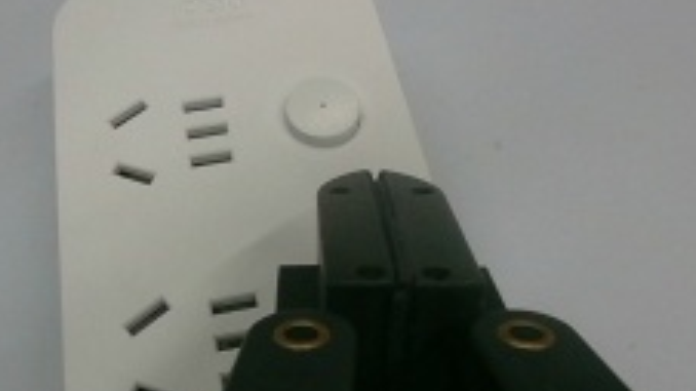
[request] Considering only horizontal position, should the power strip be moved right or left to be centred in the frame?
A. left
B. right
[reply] B
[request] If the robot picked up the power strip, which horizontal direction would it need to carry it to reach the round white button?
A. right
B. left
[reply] A
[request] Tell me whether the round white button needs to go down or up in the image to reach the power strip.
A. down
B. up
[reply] A
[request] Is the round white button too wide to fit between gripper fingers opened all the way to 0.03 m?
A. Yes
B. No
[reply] B
